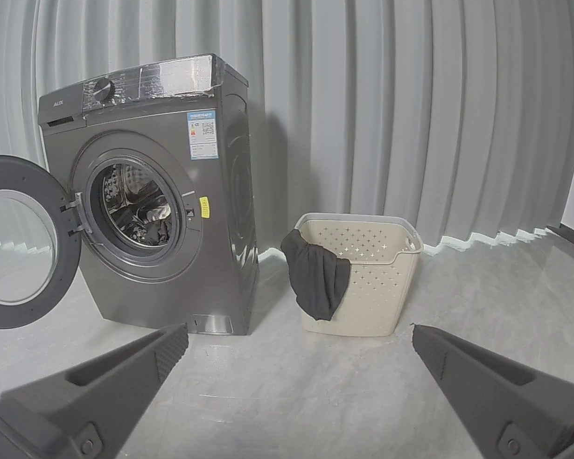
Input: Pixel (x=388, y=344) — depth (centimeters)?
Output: The camera is 74.8 centimeters from pixel (x=388, y=344).
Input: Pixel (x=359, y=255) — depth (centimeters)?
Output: The camera is 91.4 centimeters from pixel (x=359, y=255).
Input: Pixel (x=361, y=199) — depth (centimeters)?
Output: The camera is 116.0 centimeters from pixel (x=361, y=199).
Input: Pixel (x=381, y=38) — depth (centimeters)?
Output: The camera is 80.2 centimeters from pixel (x=381, y=38).
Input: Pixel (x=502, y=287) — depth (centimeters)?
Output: The camera is 90.0 centimeters from pixel (x=502, y=287).
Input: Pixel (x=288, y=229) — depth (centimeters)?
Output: The camera is 119.2 centimeters from pixel (x=288, y=229).
